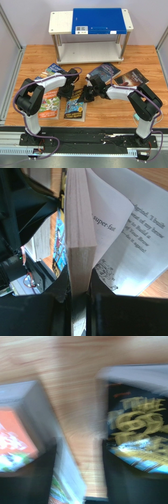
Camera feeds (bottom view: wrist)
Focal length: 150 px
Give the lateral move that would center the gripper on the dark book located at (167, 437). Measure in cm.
6.2 cm to the right.
